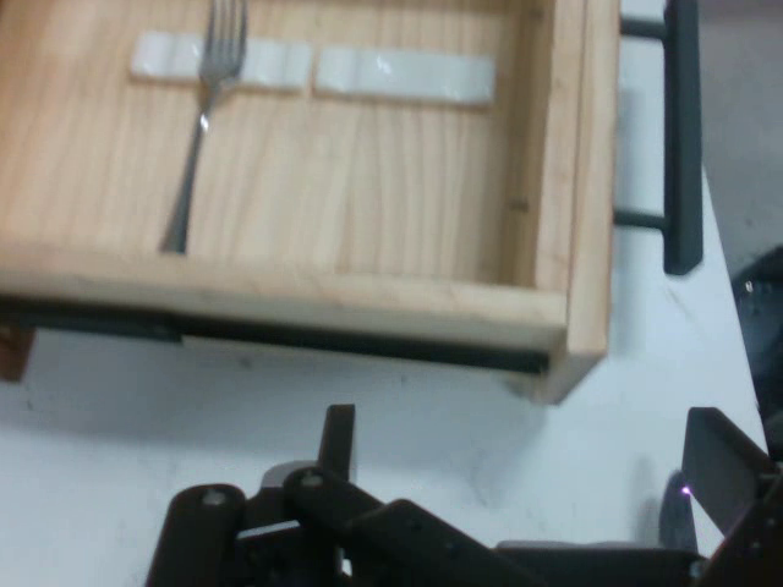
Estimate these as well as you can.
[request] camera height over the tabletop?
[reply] 38.8 cm
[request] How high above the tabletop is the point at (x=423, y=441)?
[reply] 0.0 cm
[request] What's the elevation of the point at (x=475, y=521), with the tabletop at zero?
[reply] 0.0 cm
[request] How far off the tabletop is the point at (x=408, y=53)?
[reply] 1.8 cm
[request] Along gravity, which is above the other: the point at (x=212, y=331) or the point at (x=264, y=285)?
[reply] The point at (x=264, y=285)
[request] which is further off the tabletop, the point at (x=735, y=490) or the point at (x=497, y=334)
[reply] The point at (x=735, y=490)
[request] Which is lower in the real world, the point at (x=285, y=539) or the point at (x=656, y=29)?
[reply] The point at (x=656, y=29)
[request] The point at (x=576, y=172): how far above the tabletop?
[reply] 9.8 cm
